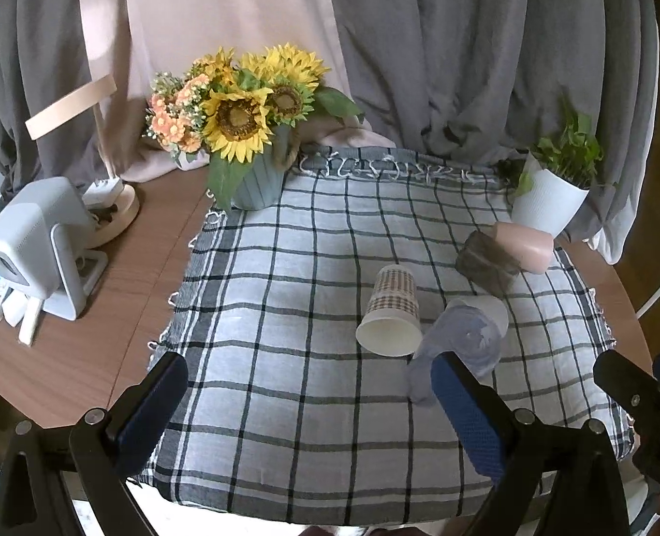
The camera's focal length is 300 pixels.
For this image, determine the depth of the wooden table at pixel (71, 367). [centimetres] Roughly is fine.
28 centimetres.
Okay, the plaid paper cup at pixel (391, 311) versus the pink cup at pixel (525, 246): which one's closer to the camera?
The plaid paper cup.
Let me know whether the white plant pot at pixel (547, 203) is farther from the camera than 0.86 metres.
Nope.
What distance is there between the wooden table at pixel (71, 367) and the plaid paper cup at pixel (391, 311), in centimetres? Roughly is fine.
44 centimetres.
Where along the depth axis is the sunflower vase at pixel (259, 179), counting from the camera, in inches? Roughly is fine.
18 inches.
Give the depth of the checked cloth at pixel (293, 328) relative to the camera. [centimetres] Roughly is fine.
36 centimetres.
